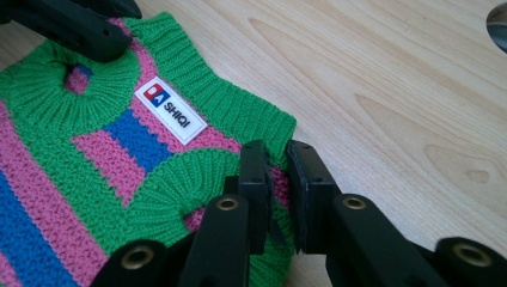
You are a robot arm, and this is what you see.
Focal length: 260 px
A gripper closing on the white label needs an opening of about 14 mm.
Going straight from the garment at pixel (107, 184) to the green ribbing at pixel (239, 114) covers 55 mm.
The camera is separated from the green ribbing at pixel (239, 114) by 104 mm.
